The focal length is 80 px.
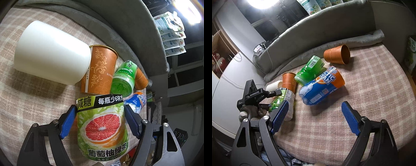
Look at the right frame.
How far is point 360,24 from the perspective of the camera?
23.1 cm

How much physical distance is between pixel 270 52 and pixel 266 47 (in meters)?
0.054

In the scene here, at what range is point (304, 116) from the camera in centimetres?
23.2

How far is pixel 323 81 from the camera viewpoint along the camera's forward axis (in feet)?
0.656

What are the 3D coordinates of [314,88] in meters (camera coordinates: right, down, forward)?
(0.000, 0.019, 0.202)

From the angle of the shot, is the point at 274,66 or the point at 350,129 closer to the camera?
the point at 350,129

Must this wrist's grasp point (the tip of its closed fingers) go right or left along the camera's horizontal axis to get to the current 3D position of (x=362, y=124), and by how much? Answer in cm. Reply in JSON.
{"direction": "right", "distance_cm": 5.0}

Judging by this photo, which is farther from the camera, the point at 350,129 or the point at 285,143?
the point at 285,143

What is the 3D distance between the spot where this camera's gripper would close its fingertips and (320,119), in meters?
0.102

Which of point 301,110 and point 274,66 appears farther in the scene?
point 274,66

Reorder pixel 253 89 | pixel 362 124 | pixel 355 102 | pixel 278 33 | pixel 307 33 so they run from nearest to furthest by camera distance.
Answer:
pixel 362 124
pixel 355 102
pixel 253 89
pixel 307 33
pixel 278 33

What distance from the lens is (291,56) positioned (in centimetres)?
44.9

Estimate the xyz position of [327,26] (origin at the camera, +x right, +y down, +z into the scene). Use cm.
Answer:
(5.6, -23.3, 27.9)

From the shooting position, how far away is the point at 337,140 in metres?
0.142

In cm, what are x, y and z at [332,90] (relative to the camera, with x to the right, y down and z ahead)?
(4.8, 2.8, 20.8)

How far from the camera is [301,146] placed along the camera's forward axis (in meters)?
0.171

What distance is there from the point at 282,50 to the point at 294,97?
295mm

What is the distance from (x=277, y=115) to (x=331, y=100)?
0.168m

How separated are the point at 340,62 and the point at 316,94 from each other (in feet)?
0.445

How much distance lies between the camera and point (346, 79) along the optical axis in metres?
0.235

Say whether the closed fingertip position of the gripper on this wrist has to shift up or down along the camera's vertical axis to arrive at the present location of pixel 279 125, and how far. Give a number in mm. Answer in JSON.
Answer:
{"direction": "down", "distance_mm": 17}

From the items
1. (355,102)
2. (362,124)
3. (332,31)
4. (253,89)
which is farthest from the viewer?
(332,31)

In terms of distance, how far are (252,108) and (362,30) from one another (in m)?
0.528

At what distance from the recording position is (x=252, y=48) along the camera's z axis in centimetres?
52.2

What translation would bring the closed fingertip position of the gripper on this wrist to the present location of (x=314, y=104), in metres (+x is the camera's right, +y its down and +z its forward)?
(0.000, 0.032, 0.087)

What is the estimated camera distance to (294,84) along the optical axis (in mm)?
321

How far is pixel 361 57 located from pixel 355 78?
98 mm
